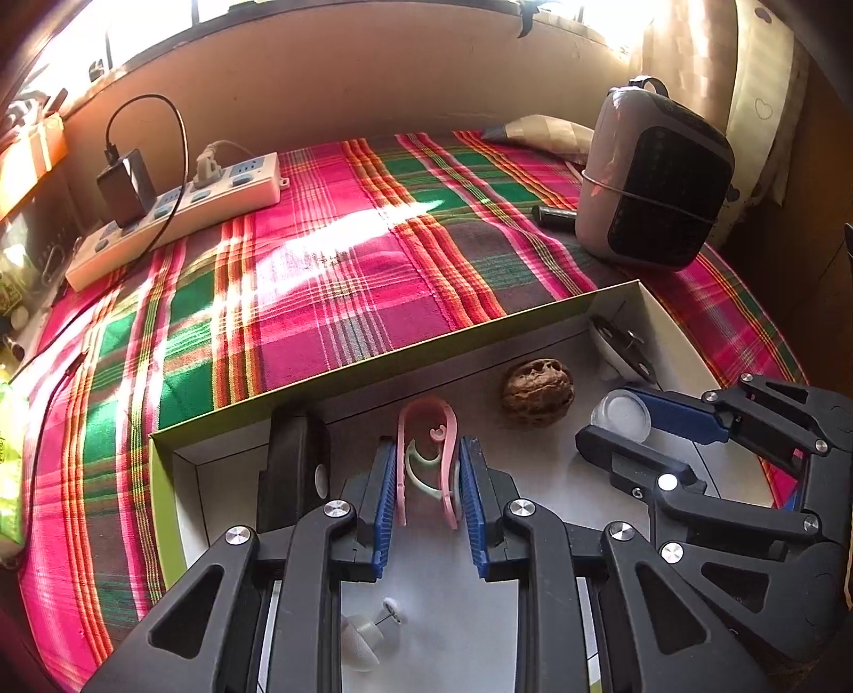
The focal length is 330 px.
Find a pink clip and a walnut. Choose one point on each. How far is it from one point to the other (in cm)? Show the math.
Pink clip: at (431, 410), depth: about 12.2 cm
Walnut: at (537, 393), depth: about 12.0 cm
Offset in the image plane: about 4.1 cm
Depth offset = 12.2 - 12.0 = 0.2 cm
Straight-line distance = sqrt(offset in the image plane^2 + depth offset^2) = sqrt(4.1^2 + 0.2^2) = 4.1 cm
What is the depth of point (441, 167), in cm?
28.1
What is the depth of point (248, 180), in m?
0.21
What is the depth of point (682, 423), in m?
0.11
